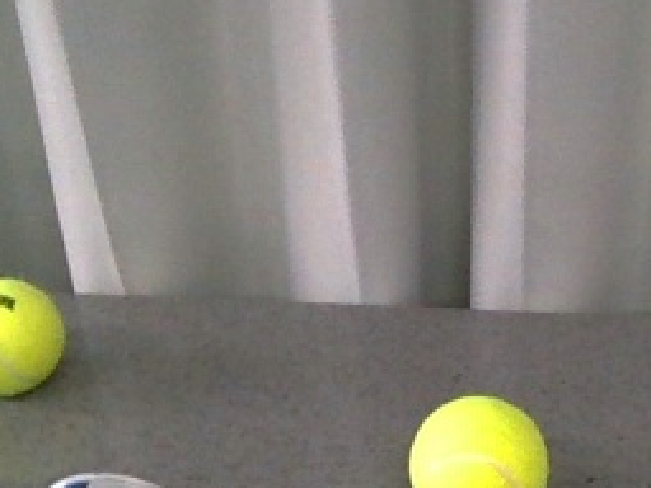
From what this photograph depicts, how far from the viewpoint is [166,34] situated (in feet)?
2.212

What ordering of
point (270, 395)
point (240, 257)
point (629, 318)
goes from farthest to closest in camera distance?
point (240, 257) > point (629, 318) > point (270, 395)

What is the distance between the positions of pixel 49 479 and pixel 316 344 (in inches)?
7.43

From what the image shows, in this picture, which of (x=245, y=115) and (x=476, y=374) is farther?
(x=245, y=115)

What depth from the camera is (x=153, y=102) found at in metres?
0.690

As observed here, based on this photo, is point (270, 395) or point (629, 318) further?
point (629, 318)

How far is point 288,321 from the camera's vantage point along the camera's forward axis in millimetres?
700

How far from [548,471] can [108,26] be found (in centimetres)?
38.4

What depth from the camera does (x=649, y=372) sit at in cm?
61.5

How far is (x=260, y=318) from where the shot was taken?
0.706m

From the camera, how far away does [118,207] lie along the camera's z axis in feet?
2.343

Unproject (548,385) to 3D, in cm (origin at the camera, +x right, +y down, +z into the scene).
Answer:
(13.7, 8.7, 61.1)

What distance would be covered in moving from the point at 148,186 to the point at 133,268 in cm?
6.2

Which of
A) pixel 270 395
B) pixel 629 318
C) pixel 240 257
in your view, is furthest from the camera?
pixel 240 257

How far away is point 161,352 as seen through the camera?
674 mm

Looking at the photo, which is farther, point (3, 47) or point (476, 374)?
point (3, 47)

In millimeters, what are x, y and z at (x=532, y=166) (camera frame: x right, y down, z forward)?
(131, -49, 631)

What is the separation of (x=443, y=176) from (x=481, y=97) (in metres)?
0.075

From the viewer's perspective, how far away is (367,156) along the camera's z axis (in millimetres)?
664

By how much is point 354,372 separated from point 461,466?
0.179 m

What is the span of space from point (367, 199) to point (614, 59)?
0.183 meters

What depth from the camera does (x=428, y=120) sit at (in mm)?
670

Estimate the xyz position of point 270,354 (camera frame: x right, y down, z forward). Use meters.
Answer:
(-0.034, 0.072, 0.663)
